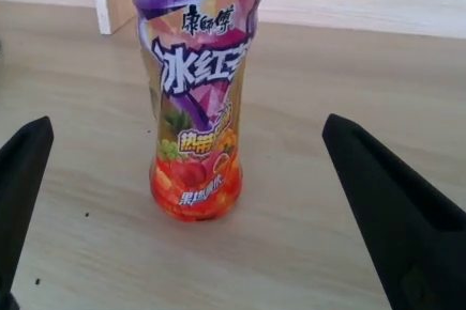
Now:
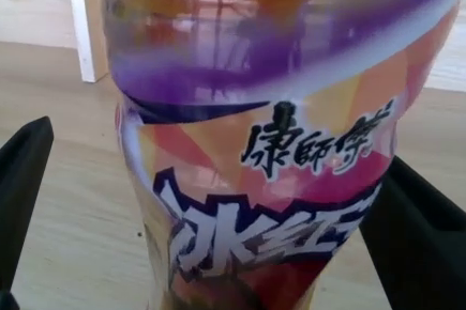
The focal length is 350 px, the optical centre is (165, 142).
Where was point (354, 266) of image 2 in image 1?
[290, 145]
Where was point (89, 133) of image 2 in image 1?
[109, 70]
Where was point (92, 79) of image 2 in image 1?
[109, 32]
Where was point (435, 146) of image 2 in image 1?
[371, 74]
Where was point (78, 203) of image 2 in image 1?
[105, 116]
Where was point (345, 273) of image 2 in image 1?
[283, 148]
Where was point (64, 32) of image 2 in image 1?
out of view
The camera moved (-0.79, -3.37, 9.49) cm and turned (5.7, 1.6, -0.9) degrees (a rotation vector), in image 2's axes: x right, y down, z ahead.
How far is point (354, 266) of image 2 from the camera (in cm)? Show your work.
Match in image 1: (290, 145)
Lens distortion: small
Without the rotation = (290, 145) rotated by (-5.7, -1.6, 0.9) degrees = (279, 182)
Parallax in y = 182 - 266 = -84 px
Pixels from centre = 182 - 142 = 40 px
Depth = (focal length × move down - pixels from centre × move ahead) / parallax = (350 × (-3.37) - 40 × 9.49) / (-84) = (-1179.5 - 379.6) / (-84) = -1559.1 / (-84) = 18.6 cm
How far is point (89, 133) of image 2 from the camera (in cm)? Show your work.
Match in image 1: (109, 70)
Lens distortion: small
Without the rotation = (109, 70) rotated by (-5.7, -1.6, 0.9) degrees = (101, 104)
Parallax in y = 104 - 133 = -29 px
Pixels from centre = 104 - 142 = -38 px
Depth = (focal length × move down - pixels from centre × move ahead) / parallax = (350 × (-3.37) - (-38) × 9.49) / (-29) = (-1179.5 - (-360.62)) / (-29) = -818.88 / (-29) = 28.2 cm
